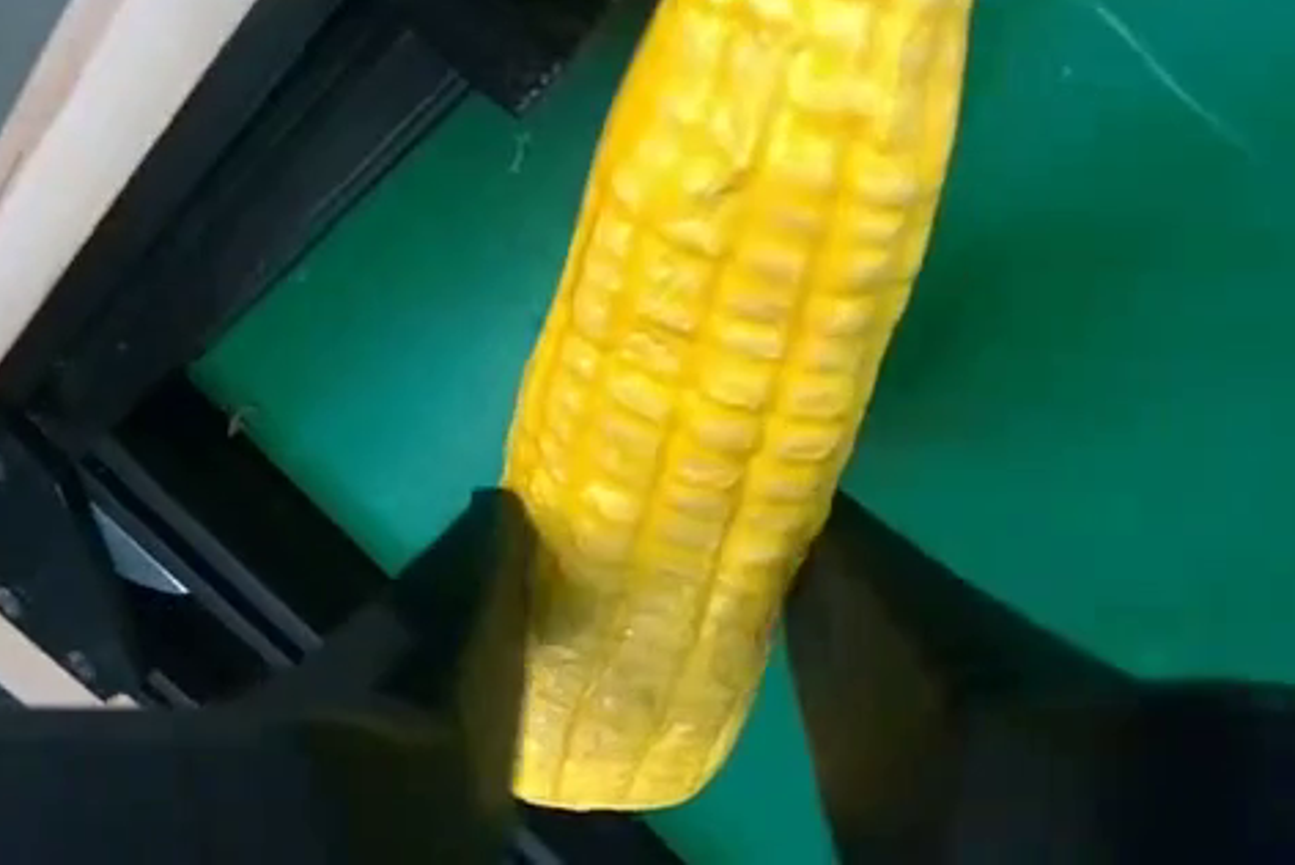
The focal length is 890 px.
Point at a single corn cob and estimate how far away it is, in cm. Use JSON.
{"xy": [747, 314], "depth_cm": 8.2}
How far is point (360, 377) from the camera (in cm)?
14.2
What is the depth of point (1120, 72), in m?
0.084
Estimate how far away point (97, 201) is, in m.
0.133
